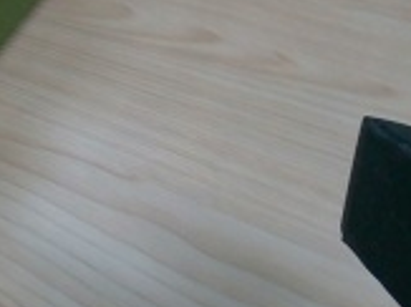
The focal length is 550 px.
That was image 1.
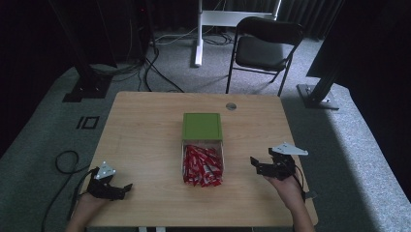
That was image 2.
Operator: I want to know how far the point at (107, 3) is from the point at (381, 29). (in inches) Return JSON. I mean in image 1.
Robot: {"value_in": 6}
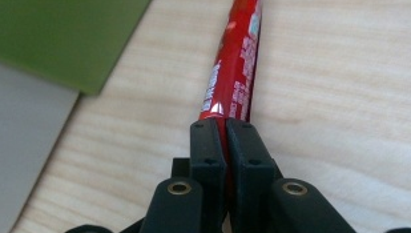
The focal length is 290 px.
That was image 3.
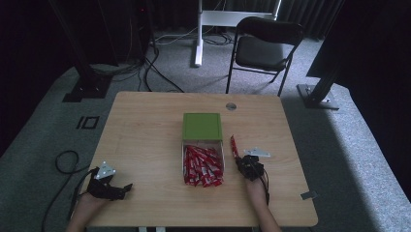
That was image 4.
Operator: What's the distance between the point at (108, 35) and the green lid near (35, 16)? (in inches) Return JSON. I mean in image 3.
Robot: {"value_in": 2}
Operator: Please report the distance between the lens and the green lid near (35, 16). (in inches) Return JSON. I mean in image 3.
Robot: {"value_in": 4}
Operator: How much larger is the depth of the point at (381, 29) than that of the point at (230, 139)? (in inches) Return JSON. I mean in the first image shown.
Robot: {"value_in": 2}
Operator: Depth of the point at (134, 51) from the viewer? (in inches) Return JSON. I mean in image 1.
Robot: {"value_in": 11}
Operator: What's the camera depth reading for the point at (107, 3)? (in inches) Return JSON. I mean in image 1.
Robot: {"value_in": 12}
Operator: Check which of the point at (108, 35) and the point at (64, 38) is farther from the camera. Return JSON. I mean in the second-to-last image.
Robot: {"value": "point at (108, 35)"}
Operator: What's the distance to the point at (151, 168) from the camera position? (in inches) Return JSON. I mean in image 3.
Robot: {"value_in": 5}
